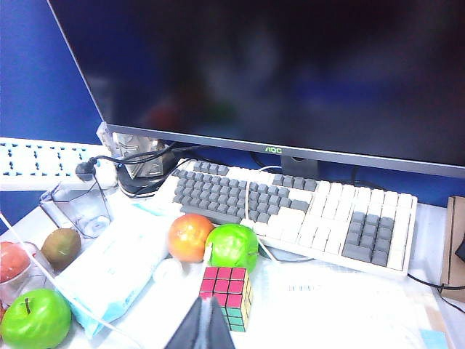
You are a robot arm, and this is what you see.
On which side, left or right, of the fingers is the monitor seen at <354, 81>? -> right
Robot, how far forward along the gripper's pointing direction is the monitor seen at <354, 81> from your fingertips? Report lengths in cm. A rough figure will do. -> approx. 28 cm
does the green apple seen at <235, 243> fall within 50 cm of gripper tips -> yep
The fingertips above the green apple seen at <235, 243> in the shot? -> nope
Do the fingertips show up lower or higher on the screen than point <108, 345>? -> higher
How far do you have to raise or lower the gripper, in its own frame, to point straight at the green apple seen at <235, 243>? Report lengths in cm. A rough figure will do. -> down 24 cm
